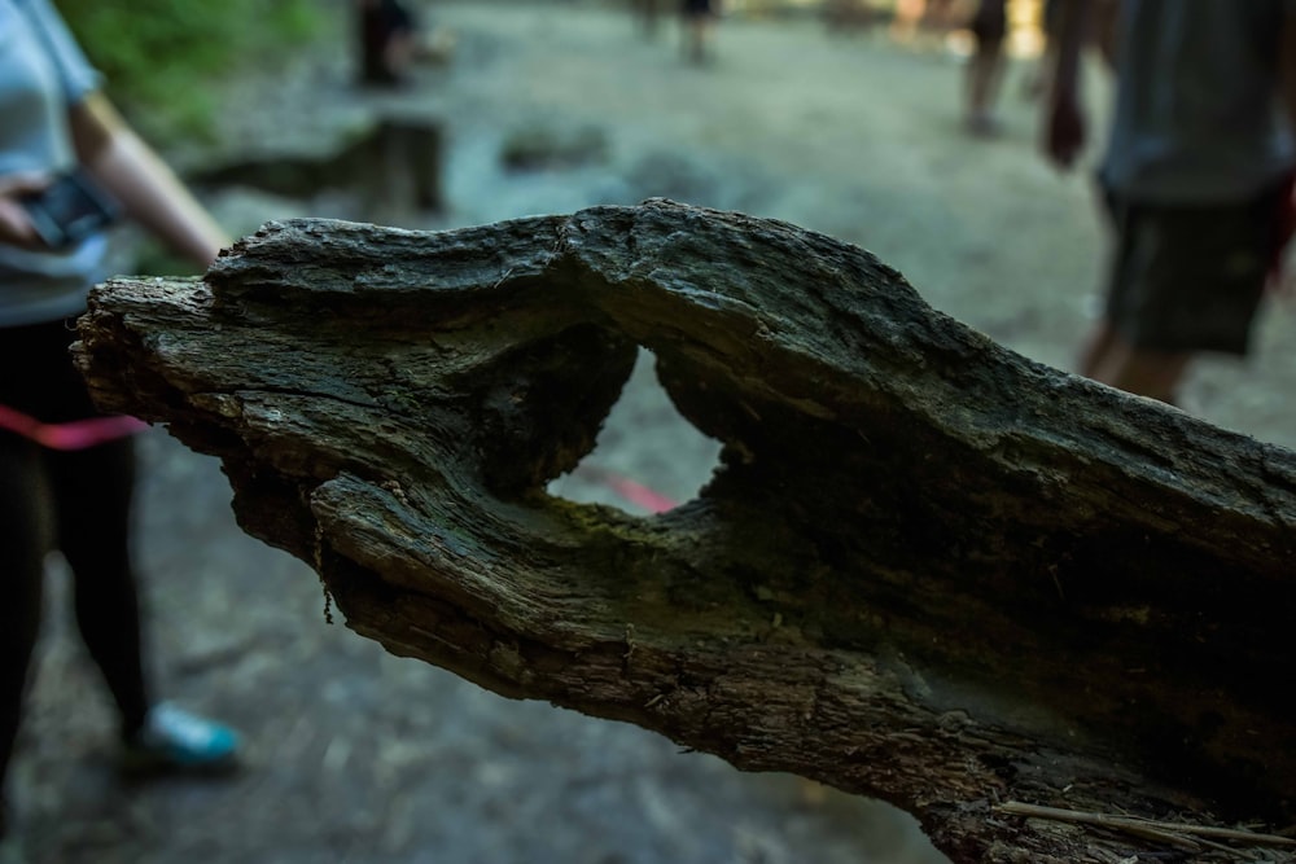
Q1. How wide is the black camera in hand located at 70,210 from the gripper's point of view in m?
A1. 0.14 meters

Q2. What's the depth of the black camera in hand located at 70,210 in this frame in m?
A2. 2.35 meters

